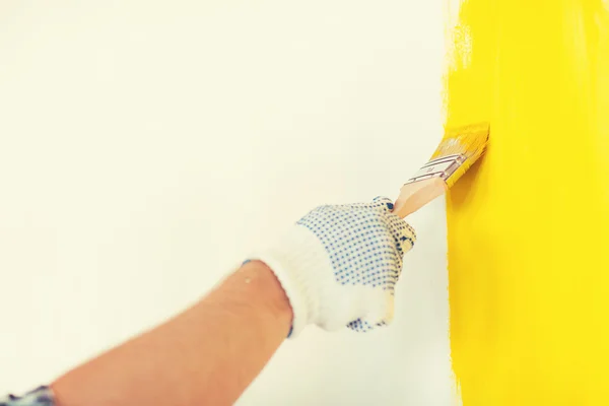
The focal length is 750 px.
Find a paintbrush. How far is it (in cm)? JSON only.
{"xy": [443, 166], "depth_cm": 79.1}
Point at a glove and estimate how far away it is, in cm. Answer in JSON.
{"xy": [341, 266], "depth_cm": 70.8}
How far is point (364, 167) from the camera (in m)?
0.91
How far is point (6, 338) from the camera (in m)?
0.95
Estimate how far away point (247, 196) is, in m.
0.93
